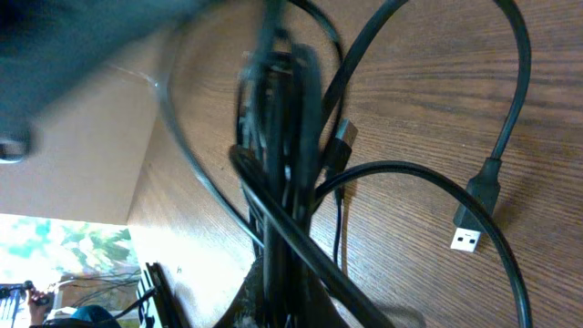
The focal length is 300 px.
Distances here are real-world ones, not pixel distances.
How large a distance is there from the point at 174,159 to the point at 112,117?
0.972 feet

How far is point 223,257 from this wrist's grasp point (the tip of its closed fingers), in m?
0.283

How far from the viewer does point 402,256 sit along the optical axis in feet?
0.602

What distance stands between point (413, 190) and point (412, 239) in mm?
30

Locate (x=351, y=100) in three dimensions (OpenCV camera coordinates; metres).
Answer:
(0.052, -0.053, 0.249)

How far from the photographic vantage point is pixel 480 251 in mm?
152

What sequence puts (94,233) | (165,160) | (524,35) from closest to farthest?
(524,35), (165,160), (94,233)

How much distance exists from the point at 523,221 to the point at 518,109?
0.187 feet

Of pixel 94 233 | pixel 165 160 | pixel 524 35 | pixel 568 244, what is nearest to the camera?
pixel 568 244

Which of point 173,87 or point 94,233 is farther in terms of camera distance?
point 94,233

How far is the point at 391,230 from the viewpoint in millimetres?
194

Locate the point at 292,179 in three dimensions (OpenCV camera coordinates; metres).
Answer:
(0.001, 0.005, 0.082)

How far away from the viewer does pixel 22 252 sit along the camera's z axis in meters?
2.018

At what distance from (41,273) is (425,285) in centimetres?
274.8

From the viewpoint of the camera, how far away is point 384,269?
0.190m

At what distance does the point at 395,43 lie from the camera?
0.739 feet

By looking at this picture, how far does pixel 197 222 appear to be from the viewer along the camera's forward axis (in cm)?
43.9

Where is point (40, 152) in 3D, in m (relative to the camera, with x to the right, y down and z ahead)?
(-0.586, -0.025, 0.690)

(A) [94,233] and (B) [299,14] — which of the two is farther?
(A) [94,233]

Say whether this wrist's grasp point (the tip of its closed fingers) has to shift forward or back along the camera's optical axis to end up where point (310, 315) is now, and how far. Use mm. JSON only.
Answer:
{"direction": "back", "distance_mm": 36}

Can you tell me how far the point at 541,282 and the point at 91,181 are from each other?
88.9cm

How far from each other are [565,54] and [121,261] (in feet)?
9.229

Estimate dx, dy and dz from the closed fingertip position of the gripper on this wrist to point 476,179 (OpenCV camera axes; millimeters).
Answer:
(96, -26, 55)

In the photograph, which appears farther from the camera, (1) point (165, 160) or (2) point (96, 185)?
(2) point (96, 185)

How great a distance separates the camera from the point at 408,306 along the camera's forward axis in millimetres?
174

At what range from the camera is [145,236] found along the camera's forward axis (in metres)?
0.643

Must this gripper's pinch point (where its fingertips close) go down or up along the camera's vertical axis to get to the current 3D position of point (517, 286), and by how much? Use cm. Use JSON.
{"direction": "down", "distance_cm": 2.1}
